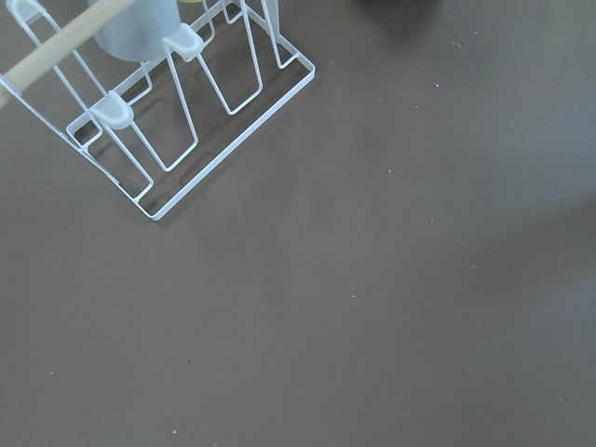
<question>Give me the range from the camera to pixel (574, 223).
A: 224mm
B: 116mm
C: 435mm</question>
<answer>C</answer>
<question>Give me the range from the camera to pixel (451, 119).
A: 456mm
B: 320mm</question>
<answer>A</answer>
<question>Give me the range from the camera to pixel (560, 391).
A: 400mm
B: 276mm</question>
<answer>A</answer>
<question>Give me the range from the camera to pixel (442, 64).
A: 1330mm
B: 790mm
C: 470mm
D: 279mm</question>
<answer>C</answer>
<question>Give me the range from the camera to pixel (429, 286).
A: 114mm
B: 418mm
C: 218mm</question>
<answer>B</answer>
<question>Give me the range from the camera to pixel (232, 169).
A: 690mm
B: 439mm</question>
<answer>B</answer>
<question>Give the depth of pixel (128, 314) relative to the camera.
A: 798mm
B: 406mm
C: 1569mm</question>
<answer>B</answer>
